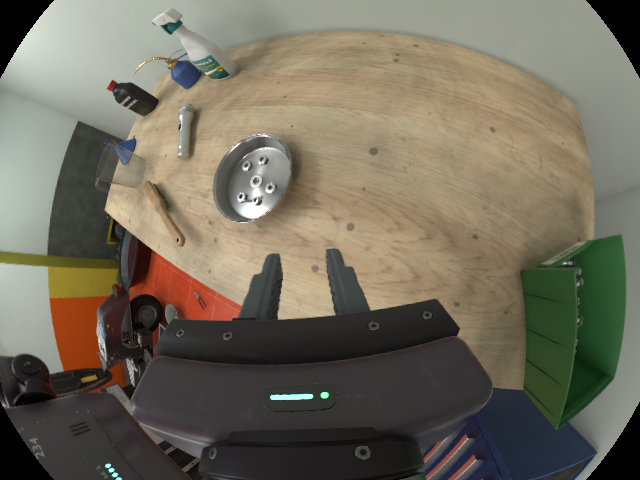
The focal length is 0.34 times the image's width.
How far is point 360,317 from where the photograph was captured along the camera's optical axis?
0.072 m

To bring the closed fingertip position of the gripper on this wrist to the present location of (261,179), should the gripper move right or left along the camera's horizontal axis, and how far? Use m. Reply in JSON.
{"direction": "left", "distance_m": 0.083}

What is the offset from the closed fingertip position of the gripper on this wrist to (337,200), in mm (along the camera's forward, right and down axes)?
(150, 38, -75)

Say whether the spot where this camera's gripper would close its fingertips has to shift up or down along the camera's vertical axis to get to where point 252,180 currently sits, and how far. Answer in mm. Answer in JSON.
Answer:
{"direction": "up", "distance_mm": 116}

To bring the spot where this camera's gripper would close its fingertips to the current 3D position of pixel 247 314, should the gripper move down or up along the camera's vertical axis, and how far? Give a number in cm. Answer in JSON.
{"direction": "down", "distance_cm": 1.8}

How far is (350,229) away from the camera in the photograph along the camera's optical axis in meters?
0.303

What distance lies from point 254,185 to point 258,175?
0.71 inches

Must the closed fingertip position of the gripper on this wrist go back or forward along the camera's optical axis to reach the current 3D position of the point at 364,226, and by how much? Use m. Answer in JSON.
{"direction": "forward", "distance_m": 0.135}

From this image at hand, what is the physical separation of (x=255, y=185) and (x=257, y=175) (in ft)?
0.058

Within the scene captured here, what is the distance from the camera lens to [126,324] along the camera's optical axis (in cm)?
111.6

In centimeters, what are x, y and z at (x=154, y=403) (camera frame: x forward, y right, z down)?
(3.5, -4.7, 4.6)

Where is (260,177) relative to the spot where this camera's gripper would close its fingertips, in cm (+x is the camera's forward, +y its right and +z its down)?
(17.2, -8.5, -11.9)

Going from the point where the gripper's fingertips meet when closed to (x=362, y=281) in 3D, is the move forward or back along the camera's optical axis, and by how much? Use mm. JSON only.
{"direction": "forward", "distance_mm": 129}

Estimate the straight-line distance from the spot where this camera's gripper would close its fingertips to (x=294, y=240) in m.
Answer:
0.166

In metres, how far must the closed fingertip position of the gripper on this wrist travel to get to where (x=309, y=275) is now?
0.155

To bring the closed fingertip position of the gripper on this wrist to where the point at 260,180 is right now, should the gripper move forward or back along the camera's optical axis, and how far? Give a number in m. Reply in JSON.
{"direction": "forward", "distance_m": 0.171}

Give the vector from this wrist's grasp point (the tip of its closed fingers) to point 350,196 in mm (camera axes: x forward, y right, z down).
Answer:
(145, 57, -80)

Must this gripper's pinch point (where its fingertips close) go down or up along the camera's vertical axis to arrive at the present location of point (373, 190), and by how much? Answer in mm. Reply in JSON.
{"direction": "up", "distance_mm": 88}

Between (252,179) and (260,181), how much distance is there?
0.058 feet

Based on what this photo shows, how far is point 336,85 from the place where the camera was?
33.2cm
